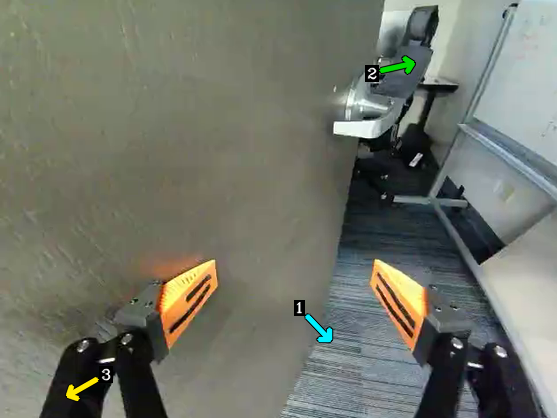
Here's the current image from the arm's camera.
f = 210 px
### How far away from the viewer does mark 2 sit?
Roughly 142 centimeters.

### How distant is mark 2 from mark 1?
Roughly 179 centimeters.

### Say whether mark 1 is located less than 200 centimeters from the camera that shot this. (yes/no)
Yes.

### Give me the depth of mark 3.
Approximately 8 centimeters.

